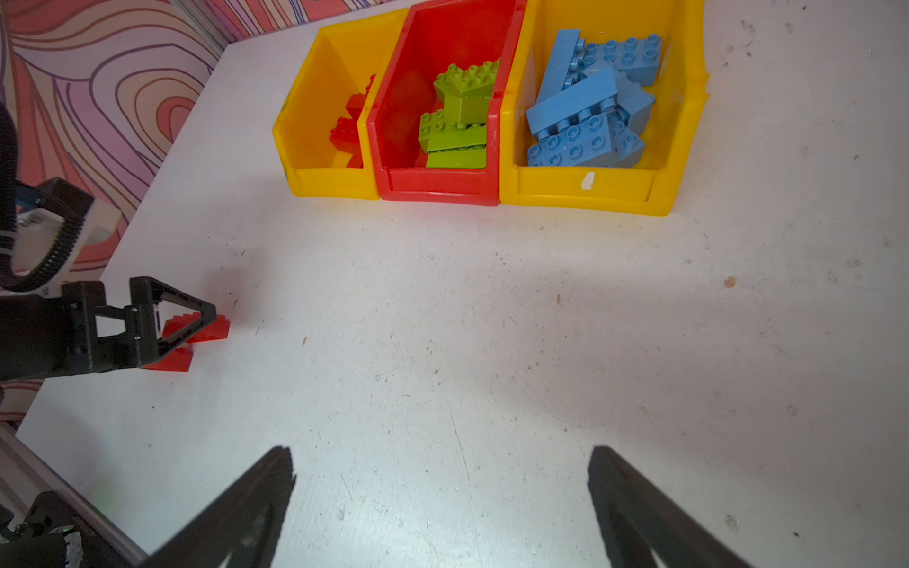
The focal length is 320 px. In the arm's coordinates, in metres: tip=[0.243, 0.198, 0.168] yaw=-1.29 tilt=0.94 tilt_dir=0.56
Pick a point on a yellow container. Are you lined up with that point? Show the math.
Yellow container: at (639, 190)
Where the gripper would land if lowered vertically: (512, 445)
Offset right in the picture ≈ 0.108 m
Offset up in the picture ≈ 0.151 m
Picture right, in the arm's axes = (cos(yaw), sin(yaw)) = (cos(-1.29), sin(-1.29)) = (0.277, -0.961)
Picture up, in the arm's axes = (-sin(yaw), cos(yaw)) = (0.961, 0.277)
Move = offset right · picture right + offset up · picture up = 0.108 · (0.277, -0.961) + 0.151 · (0.961, 0.277) = (0.175, -0.062) m
New position = tip + move = (0.243, 0.198) + (0.175, -0.062) = (0.418, 0.136) m
Distance to move = √(0.175² + (-0.062)²) = 0.186 m
Lined up (within 0.02 m)? 0.186 ≥ 0.02, so no
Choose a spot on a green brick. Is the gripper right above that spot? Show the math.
Green brick: at (468, 158)
Where the gripper would land if lowered vertically: (512, 445)
Offset right in the picture ≈ -0.011 m
Offset up in the picture ≈ 0.219 m
Picture right, in the arm's axes = (cos(yaw), sin(yaw)) = (cos(-1.29), sin(-1.29)) = (0.277, -0.961)
Picture up, in the arm's axes = (-sin(yaw), cos(yaw)) = (0.961, 0.277)
Move = offset right · picture right + offset up · picture up = -0.011 · (0.277, -0.961) + 0.219 · (0.961, 0.277) = (0.207, 0.071) m
New position = tip + move = (0.243, 0.198) + (0.207, 0.071) = (0.450, 0.269) m
Distance to move = √(0.207² + 0.071²) = 0.219 m
Lined up (within 0.02 m)? 0.219 ≥ 0.02, so no
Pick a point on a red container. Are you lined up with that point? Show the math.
Red container: at (462, 32)
Where the gripper would land if lowered vertically: (512, 445)
Offset right in the picture ≈ -0.005 m
Offset up in the picture ≈ 0.354 m
Picture right, in the arm's axes = (cos(yaw), sin(yaw)) = (cos(-1.29), sin(-1.29)) = (0.277, -0.961)
Picture up, in the arm's axes = (-sin(yaw), cos(yaw)) = (0.961, 0.277)
Move = offset right · picture right + offset up · picture up = -0.005 · (0.277, -0.961) + 0.354 · (0.961, 0.277) = (0.339, 0.103) m
New position = tip + move = (0.243, 0.198) + (0.339, 0.103) = (0.582, 0.301) m
Distance to move = √(0.339² + 0.103²) = 0.354 m
Lined up (within 0.02 m)? 0.354 ≥ 0.02, so no
